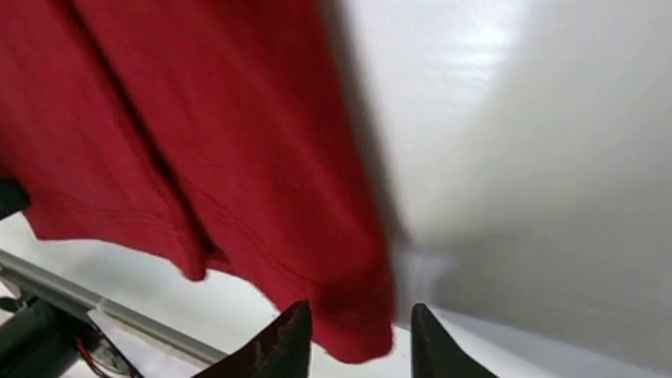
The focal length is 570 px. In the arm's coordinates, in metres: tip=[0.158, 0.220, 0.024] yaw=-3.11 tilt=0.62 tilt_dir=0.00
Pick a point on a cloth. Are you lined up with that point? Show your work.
Cloth: pixel (128, 52)
Where the gripper would land if it went straight down: (370, 301)
Error right in the image ≈ -0.073 m
Error up in the image ≈ 0.049 m
Image right, in the arm's axes = (cos(yaw), sin(yaw)) = (cos(-3.11), sin(-3.11)) = (-1.000, -0.032)
Image up, in the arm's axes = (-sin(yaw), cos(yaw)) = (0.032, -1.000)
Move = error right × image right + error up × image up = -0.073 × (-1.000, -0.032) + 0.049 × (0.032, -1.000) = (0.075, -0.047) m
New position = tip + move = (0.158, 0.220) + (0.075, -0.047) = (0.233, 0.173) m
Length of the move = √(0.075² + (-0.047)²) = 0.089 m
Lined up (within 0.02 m)? 0.089 ≥ 0.02, so no
